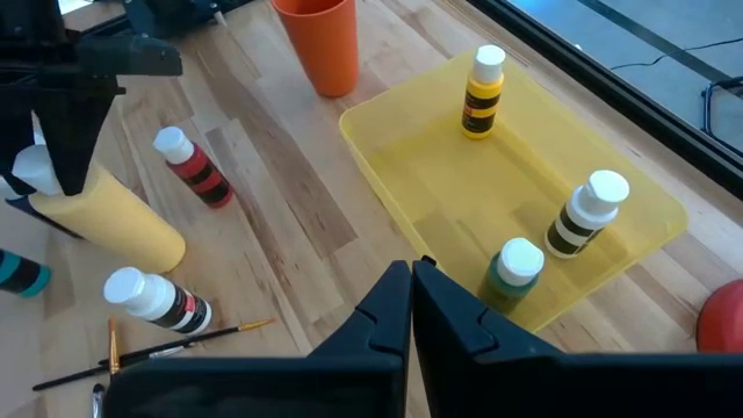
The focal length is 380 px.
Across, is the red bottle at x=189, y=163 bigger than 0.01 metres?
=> Yes.
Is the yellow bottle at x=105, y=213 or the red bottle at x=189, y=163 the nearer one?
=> The yellow bottle.
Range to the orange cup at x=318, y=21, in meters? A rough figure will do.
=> Around 0.36 metres.
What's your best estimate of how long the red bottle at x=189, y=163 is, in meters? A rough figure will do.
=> Around 0.10 metres.
